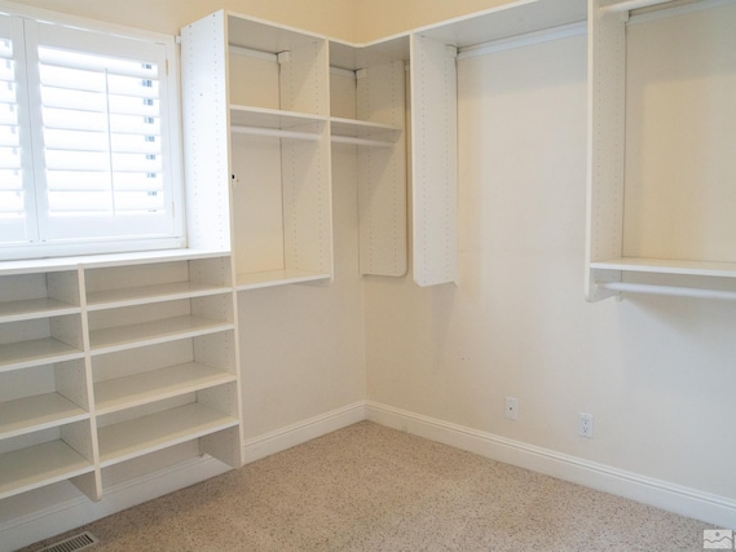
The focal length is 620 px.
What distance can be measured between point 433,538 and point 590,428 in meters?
0.96

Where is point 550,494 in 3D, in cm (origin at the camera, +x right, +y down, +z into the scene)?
(85, 102, 288)

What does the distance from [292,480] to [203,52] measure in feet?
6.75

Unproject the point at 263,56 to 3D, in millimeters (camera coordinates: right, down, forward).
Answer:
(-538, -1129, 3164)

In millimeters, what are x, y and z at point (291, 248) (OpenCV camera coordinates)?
(-408, -145, 3300)

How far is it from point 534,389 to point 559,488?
1.57 feet

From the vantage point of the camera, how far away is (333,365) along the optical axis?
12.2ft

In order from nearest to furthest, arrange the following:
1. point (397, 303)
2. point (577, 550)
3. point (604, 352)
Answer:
point (577, 550) → point (604, 352) → point (397, 303)

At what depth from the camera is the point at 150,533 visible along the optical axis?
102 inches

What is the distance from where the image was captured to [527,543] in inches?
97.5

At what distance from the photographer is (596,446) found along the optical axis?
2.92 meters

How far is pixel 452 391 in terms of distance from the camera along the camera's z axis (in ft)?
11.4

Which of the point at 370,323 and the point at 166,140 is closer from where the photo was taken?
the point at 166,140

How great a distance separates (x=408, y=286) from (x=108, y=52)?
1960 millimetres

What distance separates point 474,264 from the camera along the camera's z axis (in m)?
3.30

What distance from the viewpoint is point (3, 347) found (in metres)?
2.35

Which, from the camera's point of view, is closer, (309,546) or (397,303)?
(309,546)

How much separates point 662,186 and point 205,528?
245 centimetres

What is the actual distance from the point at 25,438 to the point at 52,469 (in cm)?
29

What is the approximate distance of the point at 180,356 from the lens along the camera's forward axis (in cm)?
294

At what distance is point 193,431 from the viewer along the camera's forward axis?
264 cm

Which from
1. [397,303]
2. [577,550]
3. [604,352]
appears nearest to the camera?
[577,550]
